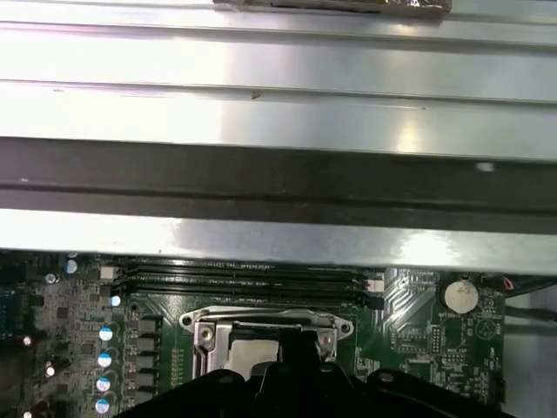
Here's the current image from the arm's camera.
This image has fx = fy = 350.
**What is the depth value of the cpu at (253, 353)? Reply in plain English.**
Looking through the camera, the cpu at (253, 353) is about 0.20 m away.

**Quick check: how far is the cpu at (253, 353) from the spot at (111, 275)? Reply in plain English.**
Straight-line distance, the cpu at (253, 353) to the spot at (111, 275): 0.09 m.

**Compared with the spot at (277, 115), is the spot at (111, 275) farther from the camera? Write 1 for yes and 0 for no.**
0

